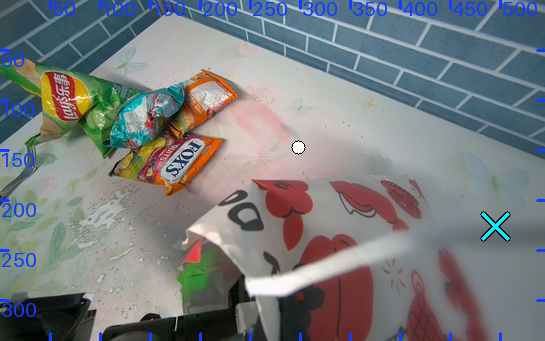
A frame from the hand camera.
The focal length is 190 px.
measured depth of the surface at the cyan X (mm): 306
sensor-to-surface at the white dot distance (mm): 379
